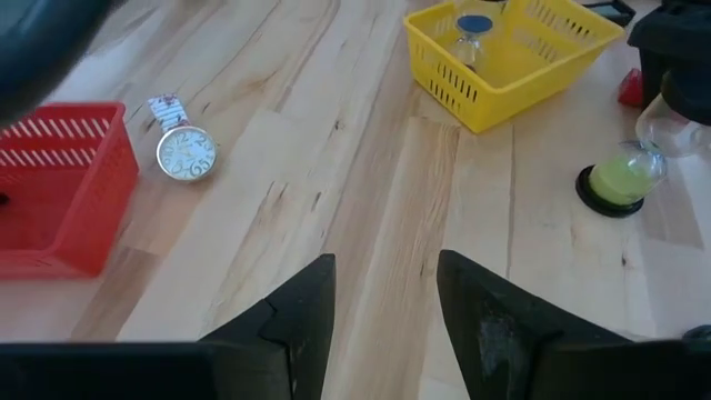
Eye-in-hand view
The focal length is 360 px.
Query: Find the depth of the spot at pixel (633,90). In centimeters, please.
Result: 32.0 cm
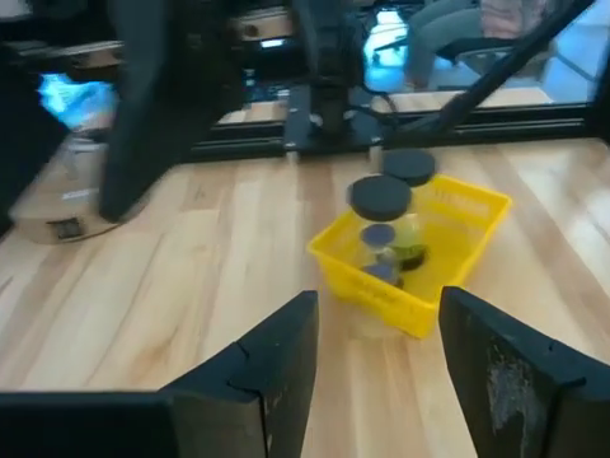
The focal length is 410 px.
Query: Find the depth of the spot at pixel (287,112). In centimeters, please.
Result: 59.2 cm
